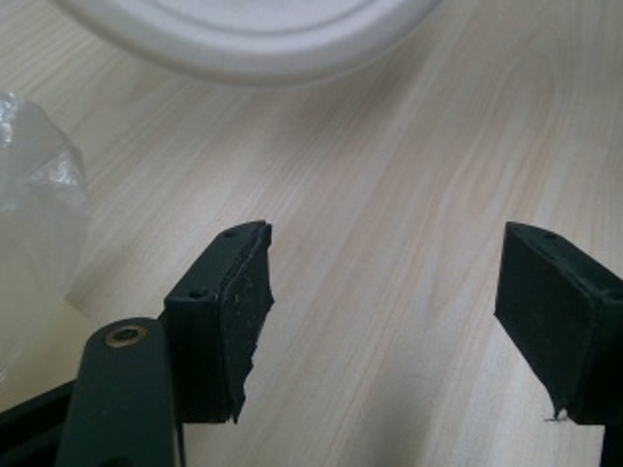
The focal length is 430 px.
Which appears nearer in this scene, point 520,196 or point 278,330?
point 278,330

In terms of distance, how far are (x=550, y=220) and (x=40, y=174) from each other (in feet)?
0.612

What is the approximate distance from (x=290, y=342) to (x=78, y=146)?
0.142 meters

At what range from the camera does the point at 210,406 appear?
0.076 metres

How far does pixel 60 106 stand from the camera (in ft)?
0.756

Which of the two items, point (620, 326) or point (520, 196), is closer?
point (620, 326)

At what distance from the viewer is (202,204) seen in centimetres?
19.4

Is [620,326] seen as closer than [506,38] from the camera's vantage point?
Yes

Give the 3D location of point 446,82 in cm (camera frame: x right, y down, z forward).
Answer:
(7.4, -8.2, 23.0)

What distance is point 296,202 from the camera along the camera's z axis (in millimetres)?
192

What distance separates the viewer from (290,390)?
15.0 centimetres

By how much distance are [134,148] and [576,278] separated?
19.7 cm

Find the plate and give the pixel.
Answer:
[256, 28]

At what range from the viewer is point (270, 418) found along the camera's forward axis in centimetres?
14.6

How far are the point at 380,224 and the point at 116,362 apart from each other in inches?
5.31

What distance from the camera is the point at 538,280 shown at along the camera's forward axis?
83 millimetres

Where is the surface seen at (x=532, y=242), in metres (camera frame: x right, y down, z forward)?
(0.046, 0.002, 0.087)

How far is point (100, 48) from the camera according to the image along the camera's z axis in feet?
0.836
